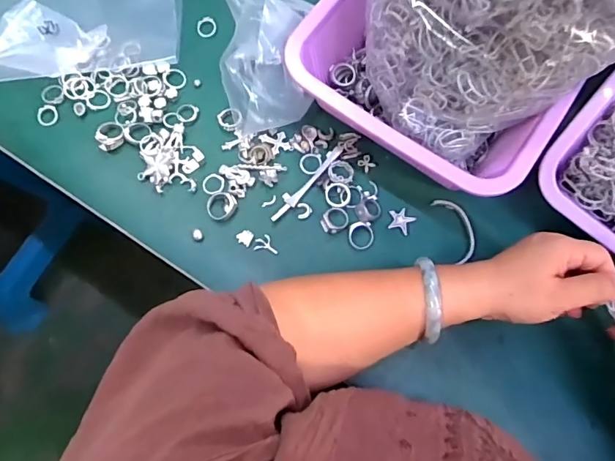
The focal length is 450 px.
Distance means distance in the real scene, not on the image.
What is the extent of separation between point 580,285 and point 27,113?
0.51 meters

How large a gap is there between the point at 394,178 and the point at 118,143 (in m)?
0.27

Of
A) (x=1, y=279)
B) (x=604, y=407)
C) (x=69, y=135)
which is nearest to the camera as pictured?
(x=604, y=407)

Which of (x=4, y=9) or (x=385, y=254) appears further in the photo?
(x=4, y=9)

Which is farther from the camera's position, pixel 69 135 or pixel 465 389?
pixel 69 135

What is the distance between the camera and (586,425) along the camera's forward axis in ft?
1.26

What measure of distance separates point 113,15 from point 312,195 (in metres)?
0.28

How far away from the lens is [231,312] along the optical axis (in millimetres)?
306

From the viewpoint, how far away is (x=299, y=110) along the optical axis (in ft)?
1.45

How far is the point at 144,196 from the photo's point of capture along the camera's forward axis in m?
0.42

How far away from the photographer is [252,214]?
421mm

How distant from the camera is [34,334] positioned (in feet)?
3.48

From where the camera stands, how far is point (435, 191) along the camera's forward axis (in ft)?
1.42

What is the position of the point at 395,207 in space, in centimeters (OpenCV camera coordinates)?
(8.3, -2.2, 42.6)

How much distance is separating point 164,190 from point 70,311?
32.44 inches

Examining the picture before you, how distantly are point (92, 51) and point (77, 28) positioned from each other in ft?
0.10

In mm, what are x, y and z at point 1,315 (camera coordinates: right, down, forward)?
(-667, 184, 990)

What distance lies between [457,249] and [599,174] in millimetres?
132

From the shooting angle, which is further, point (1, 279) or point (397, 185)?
point (1, 279)

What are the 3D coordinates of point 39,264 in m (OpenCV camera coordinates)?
(-0.591, 0.075, 1.000)

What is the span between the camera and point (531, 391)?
1.295 ft

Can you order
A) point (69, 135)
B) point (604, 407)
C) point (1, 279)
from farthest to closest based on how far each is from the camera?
point (1, 279)
point (69, 135)
point (604, 407)

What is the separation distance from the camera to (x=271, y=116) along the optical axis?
17.42 inches
